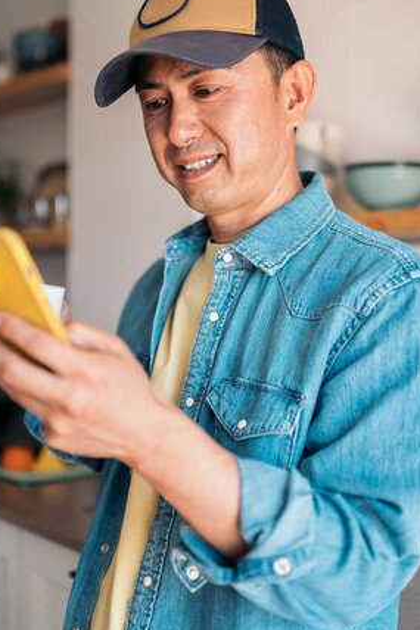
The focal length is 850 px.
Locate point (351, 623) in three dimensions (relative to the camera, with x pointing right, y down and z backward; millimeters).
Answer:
(120, 262, -727)

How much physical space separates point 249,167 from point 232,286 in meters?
0.13

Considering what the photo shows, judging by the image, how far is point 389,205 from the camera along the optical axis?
164 centimetres

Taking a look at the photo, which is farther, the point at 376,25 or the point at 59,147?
the point at 59,147

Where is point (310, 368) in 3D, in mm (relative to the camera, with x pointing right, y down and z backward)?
(92, 49, -782)

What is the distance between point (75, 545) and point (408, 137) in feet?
3.45

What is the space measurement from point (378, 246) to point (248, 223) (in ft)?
0.60

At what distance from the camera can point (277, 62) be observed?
3.05 ft

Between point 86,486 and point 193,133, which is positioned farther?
point 86,486

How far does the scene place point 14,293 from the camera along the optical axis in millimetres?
633

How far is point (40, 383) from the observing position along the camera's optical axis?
2.01 ft

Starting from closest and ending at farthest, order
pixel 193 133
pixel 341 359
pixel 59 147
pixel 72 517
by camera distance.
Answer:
pixel 341 359 < pixel 193 133 < pixel 72 517 < pixel 59 147

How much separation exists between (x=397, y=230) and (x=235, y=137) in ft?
2.53

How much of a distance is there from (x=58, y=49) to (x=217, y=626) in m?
2.10

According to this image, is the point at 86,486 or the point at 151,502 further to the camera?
the point at 86,486

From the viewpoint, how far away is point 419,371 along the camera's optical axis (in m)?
0.73

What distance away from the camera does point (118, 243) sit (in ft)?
7.35

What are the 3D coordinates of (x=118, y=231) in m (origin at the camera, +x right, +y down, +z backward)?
(-0.24, -0.22, -2.24)

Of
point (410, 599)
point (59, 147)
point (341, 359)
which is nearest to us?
point (341, 359)

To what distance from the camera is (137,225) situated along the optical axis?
2172 millimetres

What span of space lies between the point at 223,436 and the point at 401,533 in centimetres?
22

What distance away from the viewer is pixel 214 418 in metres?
0.88

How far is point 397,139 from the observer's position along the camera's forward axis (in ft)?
5.90
